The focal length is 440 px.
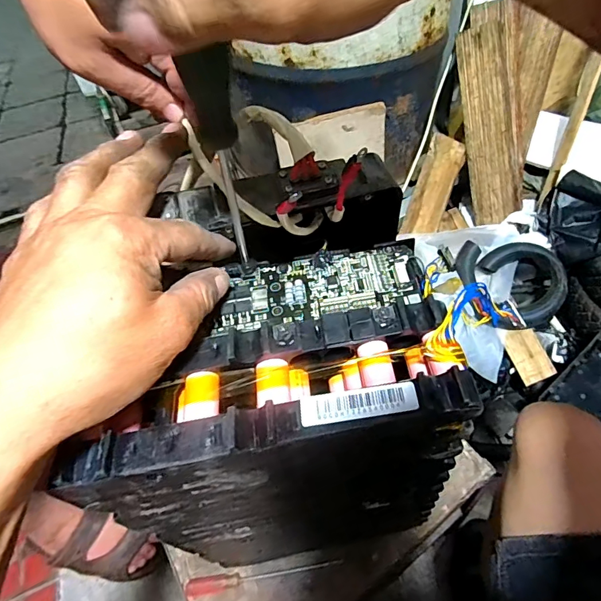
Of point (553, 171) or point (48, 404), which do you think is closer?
point (48, 404)

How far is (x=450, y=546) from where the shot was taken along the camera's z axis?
0.79 m

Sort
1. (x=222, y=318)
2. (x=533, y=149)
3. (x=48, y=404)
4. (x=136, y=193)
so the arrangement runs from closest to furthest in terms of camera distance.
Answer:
(x=48, y=404) → (x=136, y=193) → (x=222, y=318) → (x=533, y=149)

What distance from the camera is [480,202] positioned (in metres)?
0.97

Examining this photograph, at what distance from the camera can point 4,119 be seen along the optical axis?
1821 mm

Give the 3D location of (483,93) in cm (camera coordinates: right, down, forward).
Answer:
(40.8, -46.2, 88.9)

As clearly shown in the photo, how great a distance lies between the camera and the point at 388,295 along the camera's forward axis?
29.1 centimetres

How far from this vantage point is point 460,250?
97.3cm

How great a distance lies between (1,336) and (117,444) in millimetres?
74

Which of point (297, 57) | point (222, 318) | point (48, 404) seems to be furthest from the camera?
point (297, 57)

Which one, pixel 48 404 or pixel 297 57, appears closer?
pixel 48 404

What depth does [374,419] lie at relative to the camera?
0.23 metres

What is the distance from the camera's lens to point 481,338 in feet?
3.02

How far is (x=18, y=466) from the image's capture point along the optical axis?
190 mm

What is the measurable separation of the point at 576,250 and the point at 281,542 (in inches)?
30.98

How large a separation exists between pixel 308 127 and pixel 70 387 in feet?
2.54

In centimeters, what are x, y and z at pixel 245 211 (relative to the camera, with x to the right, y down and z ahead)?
(-3.3, -5.9, 28.3)

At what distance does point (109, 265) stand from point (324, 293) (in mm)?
135

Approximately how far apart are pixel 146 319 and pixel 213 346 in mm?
56

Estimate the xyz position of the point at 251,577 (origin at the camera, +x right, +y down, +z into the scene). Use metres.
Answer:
(-0.046, 0.286, 0.502)

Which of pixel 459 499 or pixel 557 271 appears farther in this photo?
pixel 557 271

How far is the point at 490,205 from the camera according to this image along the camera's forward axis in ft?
3.15

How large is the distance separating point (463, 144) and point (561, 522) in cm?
78.9
